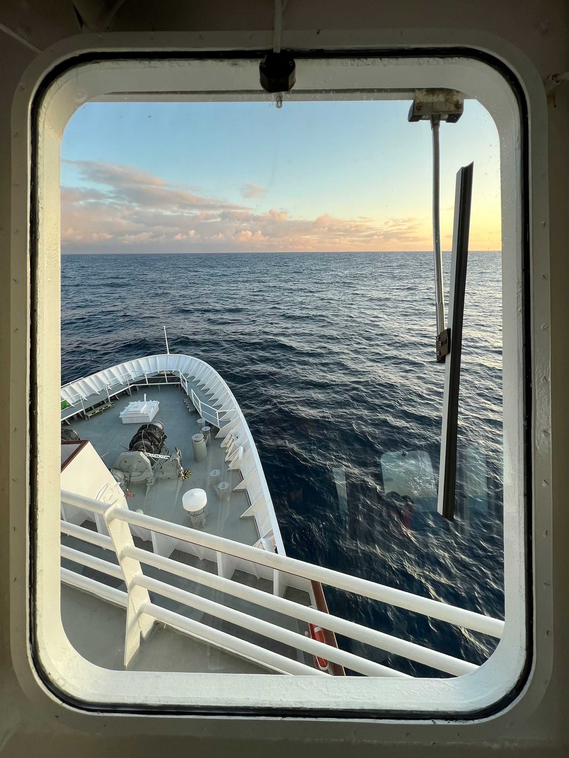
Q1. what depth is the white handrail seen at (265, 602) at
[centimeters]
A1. Around 203.7 centimeters.

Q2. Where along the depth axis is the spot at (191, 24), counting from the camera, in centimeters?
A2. Roughly 138.0 centimeters from the viewpoint.

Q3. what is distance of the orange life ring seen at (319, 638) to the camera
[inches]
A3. Maybe 163.0 inches.

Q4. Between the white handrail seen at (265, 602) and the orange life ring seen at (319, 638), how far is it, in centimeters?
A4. It comes to 265.2 centimeters.

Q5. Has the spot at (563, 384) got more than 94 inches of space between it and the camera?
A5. no

